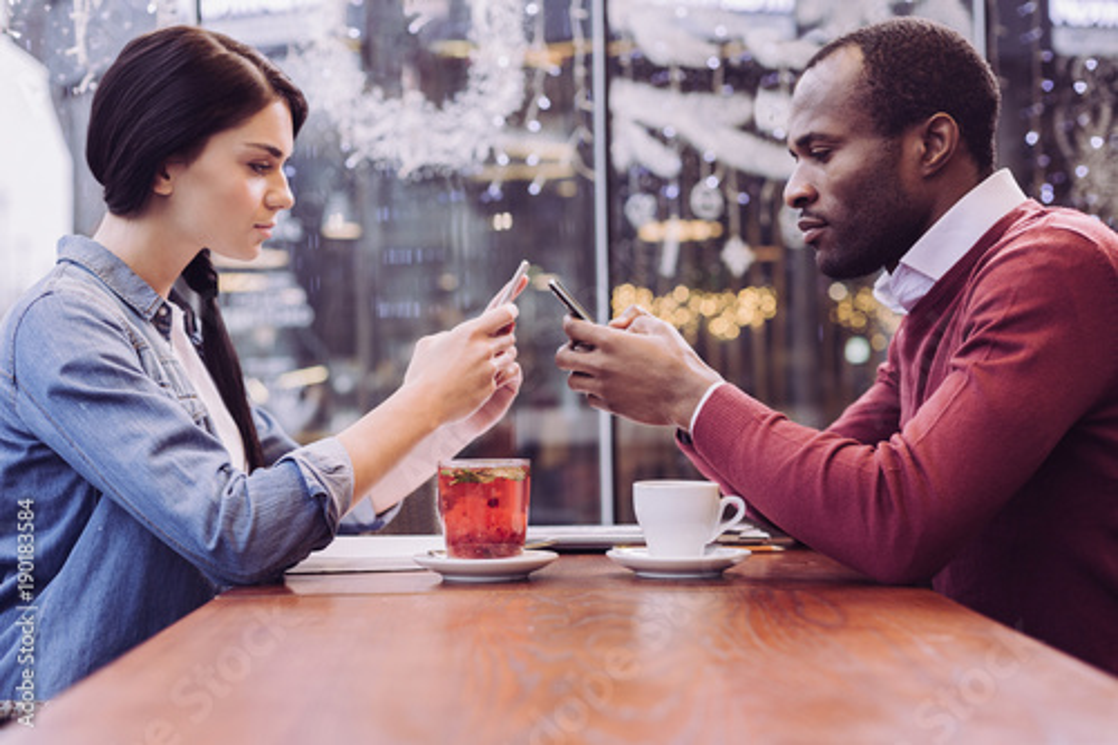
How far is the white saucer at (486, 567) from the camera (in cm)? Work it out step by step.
Opposite edges: (414, 559), (557, 558)
Physical size ≈ 17.0 cm
Apparent size = √((557 − 414)² + (559 − 558)²) = 143 px
Focal length ≈ 1050 px
Depth = focal length × physical size / apparent size = 1050 × 17.0 / 143 = 124.8 cm
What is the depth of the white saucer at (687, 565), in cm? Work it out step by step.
Opposite edges: (608, 557), (750, 555)
Physical size ≈ 16.9 cm
Apparent size = √((750 − 608)² + (557 − 555)²) = 142 px
Depth = focal length × physical size / apparent size = 1050 × 16.9 / 142 = 125.0 cm
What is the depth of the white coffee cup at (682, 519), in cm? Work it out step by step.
Opposite edges: (634, 513), (745, 513)
Physical size ≈ 13.6 cm
Apparent size = 745 − 634 = 111 px
Depth = focal length × physical size / apparent size = 1050 × 13.6 / 111 = 128.6 cm
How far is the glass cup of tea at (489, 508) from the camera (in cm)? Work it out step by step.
Opposite edges: (483, 459), (483, 559)
Physical size ≈ 12.4 cm
Apparent size = 559 − 459 = 100 px
Depth = focal length × physical size / apparent size = 1050 × 12.4 / 100 = 130.2 cm
